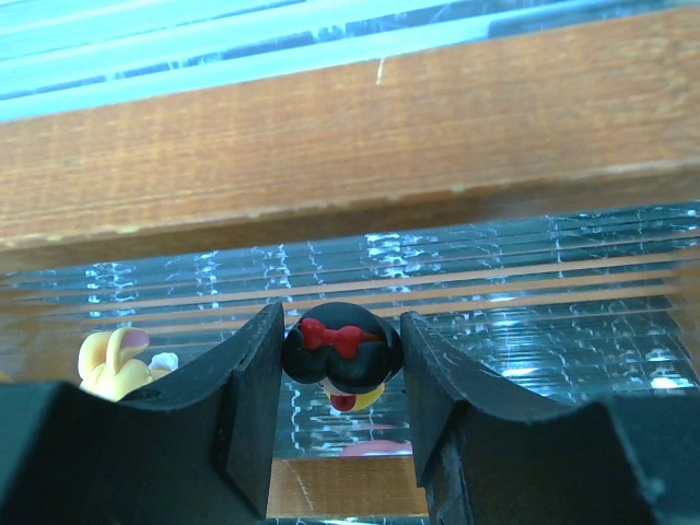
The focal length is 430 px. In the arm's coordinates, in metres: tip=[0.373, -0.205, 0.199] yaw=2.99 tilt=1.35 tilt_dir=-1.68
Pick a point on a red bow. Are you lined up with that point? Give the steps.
Red bow: at (349, 339)
Where the gripper would land if lowered vertically: (346, 321)
Offset right in the picture ≈ 0.005 m
Offset up in the picture ≈ -0.013 m
Picture right, in the arm's axes = (cos(yaw), sin(yaw)) = (cos(2.99), sin(2.99)) = (-0.989, 0.151)
Picture up, in the arm's axes = (-sin(yaw), cos(yaw)) = (-0.151, -0.989)
Move = offset right * picture right + offset up * picture up = 0.005 * (-0.989, 0.151) + (-0.013) * (-0.151, -0.989) = (-0.003, 0.014) m
New position = tip + move = (0.373, -0.205) + (-0.003, 0.014) = (0.370, -0.191) m
Length of the move = sqrt((-0.003)^2 + 0.014^2) = 0.014 m
Lined up (within 0.02 m)? 0.014 < 0.02, so yes
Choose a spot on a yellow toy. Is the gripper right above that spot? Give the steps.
Yellow toy: at (109, 364)
Where the gripper would land if lowered vertically: (346, 321)
Offset right in the picture ≈ -0.079 m
Offset up in the picture ≈ -0.016 m
Picture right, in the arm's axes = (cos(yaw), sin(yaw)) = (cos(2.99), sin(2.99)) = (-0.989, 0.151)
Picture up, in the arm's axes = (-sin(yaw), cos(yaw)) = (-0.151, -0.989)
Move = offset right * picture right + offset up * picture up = -0.079 * (-0.989, 0.151) + (-0.016) * (-0.151, -0.989) = (0.081, 0.004) m
New position = tip + move = (0.373, -0.205) + (0.081, 0.004) = (0.454, -0.201) m
Length of the move = sqrt(0.081^2 + 0.004^2) = 0.081 m
Lined up (within 0.02 m)? 0.081 >= 0.02, so no
